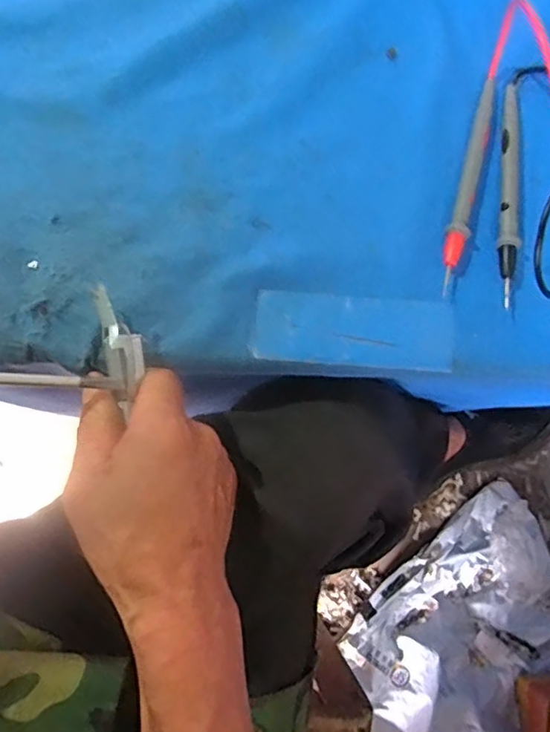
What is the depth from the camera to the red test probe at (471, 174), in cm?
35.3
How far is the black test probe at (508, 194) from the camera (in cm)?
35.2
